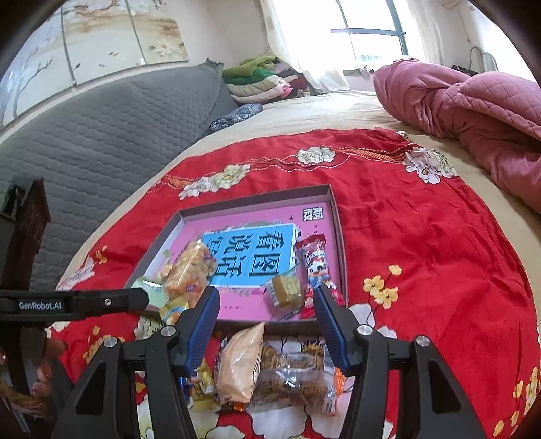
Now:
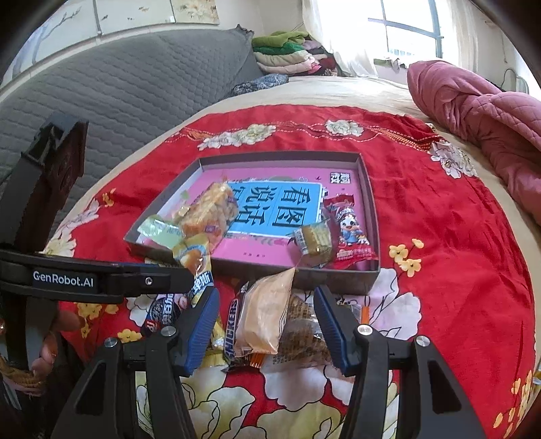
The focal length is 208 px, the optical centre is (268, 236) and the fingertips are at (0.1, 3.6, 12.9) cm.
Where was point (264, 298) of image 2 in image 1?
[236, 354]
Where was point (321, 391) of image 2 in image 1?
[301, 426]
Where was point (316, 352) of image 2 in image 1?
[292, 394]
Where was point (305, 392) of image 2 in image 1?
[287, 428]
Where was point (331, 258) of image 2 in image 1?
[301, 305]
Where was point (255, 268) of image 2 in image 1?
[231, 324]
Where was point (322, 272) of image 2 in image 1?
[292, 322]
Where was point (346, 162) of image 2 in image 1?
[317, 196]
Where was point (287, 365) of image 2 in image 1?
[268, 406]
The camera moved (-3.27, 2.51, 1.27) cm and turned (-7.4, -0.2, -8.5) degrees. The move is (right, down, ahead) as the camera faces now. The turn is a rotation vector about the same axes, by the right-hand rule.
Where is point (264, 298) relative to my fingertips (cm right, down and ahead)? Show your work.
In image 1: (236, 354)
Lens distortion: too large to triangulate
Depth by eye ~ 13.7 cm
Right of the camera = (x - centre x) * depth / focal length = (264 - 268) * 13.7 / 208 = -0.3 cm
Down from the camera = (y - centre y) * depth / focal length = (298 - 236) * 13.7 / 208 = 4.1 cm
From the fingertips = (right, down, depth) - fingertips = (-0.3, 4.1, 13.7) - (0.1, 3.6, 12.9) = (-0.4, 0.5, 0.8) cm
Is that point where the fingertips would close? maybe
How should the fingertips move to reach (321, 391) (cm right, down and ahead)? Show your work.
In image 1: (301, 426)
Lens distortion: too large to triangulate
Depth by eye ~ 11.6 cm
Right of the camera ~ 3.8 cm
Down from the camera ~ 11.3 cm
From the fingertips = (right, down, depth) - fingertips = (3.8, 11.3, 11.6) - (0.1, 3.6, 12.9) = (3.7, 7.7, -1.3) cm
Is that point where the fingertips would close? no
